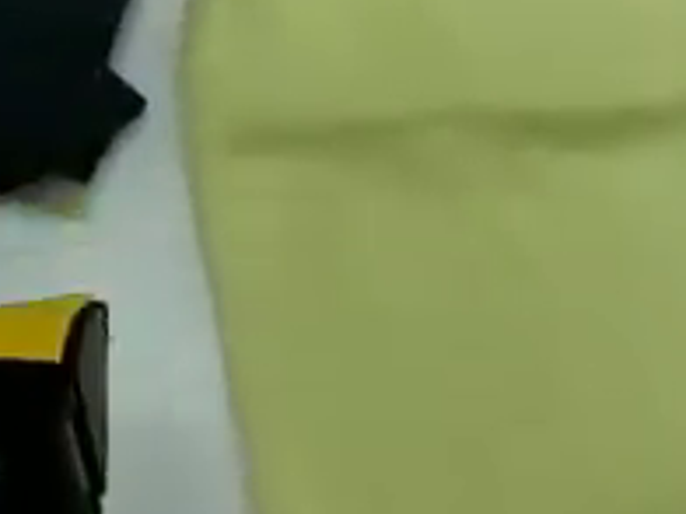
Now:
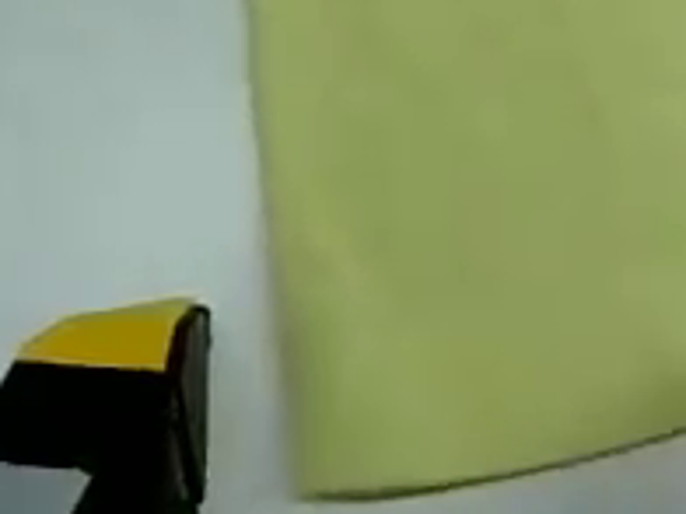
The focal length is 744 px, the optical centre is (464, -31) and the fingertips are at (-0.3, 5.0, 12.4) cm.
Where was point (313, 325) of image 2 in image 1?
out of view
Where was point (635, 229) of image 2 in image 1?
[602, 491]
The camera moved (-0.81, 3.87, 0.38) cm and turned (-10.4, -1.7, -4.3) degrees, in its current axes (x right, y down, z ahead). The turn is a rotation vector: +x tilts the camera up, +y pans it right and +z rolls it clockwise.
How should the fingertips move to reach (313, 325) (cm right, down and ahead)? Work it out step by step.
In image 1: out of view, so can't triangulate
Depth by eye ≈ 12.2 cm
Right of the camera ≈ -2.7 cm
Down from the camera ≈ 6.5 cm
Offset = (right, down, depth) - fingertips = (-2.7, 6.5, 12.2) - (-0.3, 5.0, 12.4) = (-2.4, 1.5, -0.2) cm
Would the fingertips close on that exact spot? maybe
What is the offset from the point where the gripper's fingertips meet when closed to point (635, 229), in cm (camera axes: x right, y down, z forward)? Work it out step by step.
In image 1: (602, 491)
Lens distortion: too large to triangulate
Depth by eye ≈ 14.5 cm
Right of the camera ≈ 3.6 cm
Down from the camera ≈ 5.4 cm
Offset = (right, down, depth) - fingertips = (3.6, 5.4, 14.5) - (-0.3, 5.0, 12.4) = (3.9, 0.4, 2.1) cm
Would the fingertips close on that exact spot? no
